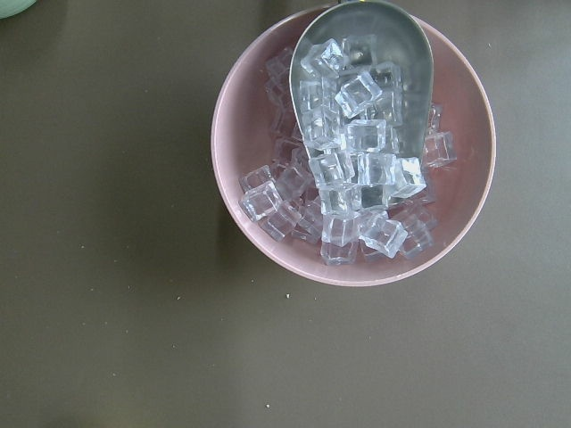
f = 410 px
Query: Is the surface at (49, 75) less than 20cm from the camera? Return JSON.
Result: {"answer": false}
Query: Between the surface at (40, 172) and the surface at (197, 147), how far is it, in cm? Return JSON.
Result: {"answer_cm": 14.3}
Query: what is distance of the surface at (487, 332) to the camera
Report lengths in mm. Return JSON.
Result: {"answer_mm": 382}
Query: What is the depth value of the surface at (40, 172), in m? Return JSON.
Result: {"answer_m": 0.372}
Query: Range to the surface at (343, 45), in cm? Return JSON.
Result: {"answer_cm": 28.9}
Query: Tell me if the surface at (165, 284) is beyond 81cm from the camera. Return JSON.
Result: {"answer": false}
